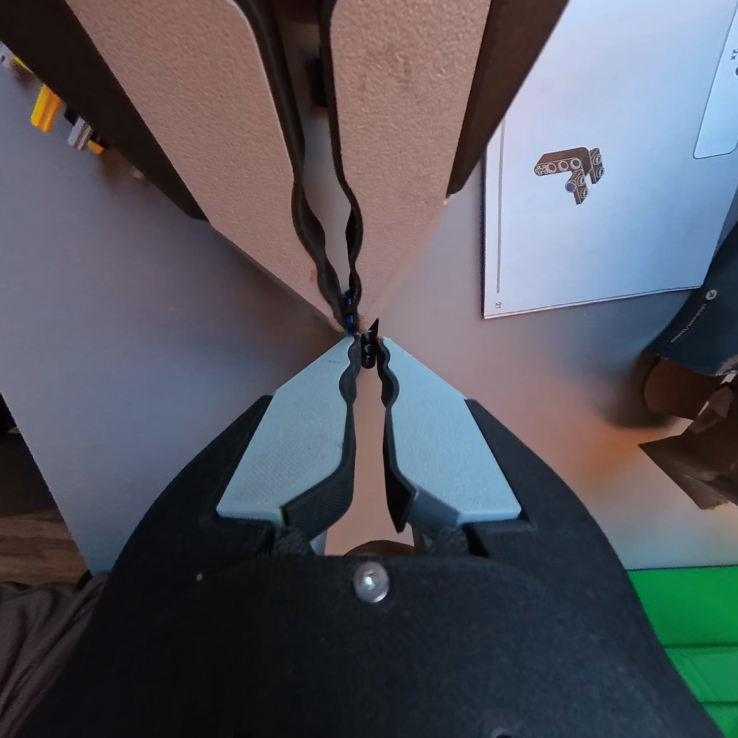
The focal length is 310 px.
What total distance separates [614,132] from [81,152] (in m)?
0.215

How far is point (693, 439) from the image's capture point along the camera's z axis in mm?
171

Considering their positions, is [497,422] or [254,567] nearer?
[254,567]

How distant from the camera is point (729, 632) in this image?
197mm

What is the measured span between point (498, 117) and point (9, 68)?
0.180m

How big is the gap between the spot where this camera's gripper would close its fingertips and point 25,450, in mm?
311

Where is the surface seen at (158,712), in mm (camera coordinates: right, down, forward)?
(-26, 42, 38)

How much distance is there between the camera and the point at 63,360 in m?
0.167

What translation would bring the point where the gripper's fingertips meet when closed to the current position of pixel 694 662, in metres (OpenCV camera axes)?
(0.195, 0.189, 0.032)

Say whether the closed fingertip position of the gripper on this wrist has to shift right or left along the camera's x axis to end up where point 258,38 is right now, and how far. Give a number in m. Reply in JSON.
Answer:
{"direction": "left", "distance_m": 0.017}

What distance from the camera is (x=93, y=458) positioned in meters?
0.195

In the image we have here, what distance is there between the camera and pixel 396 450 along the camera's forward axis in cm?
7.8

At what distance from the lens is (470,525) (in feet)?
0.205

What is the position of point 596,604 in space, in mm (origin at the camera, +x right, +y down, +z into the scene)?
(37, 39, 51)

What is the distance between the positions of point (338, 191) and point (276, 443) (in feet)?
0.360

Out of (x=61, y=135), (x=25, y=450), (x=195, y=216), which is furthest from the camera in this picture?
(x=25, y=450)

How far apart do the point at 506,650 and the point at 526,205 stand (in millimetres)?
151

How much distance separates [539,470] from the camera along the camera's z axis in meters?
0.073

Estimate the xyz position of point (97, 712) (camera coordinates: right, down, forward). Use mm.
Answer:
(-33, 42, 38)

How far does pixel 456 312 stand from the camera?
156 mm

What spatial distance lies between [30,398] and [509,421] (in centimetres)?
27.6

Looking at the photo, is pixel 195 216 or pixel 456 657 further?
pixel 195 216

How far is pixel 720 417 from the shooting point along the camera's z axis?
6.41 inches

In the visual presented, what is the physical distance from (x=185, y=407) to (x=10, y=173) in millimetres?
124

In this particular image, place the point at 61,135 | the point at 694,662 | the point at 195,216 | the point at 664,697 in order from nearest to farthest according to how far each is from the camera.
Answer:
1. the point at 664,697
2. the point at 195,216
3. the point at 61,135
4. the point at 694,662

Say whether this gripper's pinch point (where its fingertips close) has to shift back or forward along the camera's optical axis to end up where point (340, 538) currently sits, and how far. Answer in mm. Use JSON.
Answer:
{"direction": "forward", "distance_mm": 75}

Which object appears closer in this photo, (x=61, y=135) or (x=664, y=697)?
(x=664, y=697)
